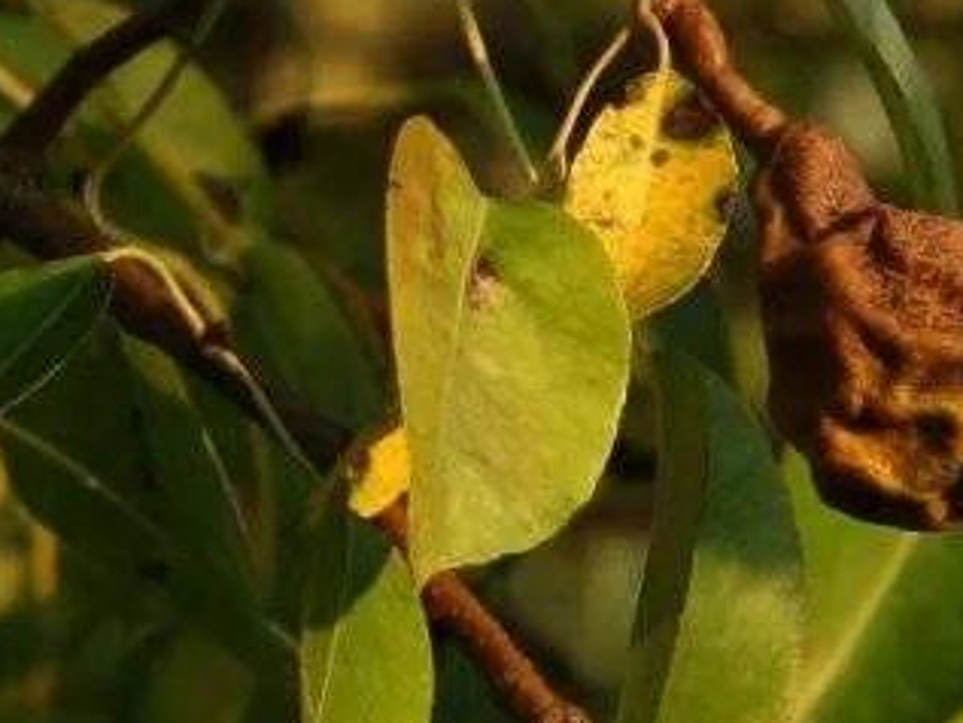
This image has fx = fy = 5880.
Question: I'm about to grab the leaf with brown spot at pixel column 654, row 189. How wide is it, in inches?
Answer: 0.5 in

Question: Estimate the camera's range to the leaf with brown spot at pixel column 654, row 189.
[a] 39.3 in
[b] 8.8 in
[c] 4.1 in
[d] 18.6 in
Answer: d

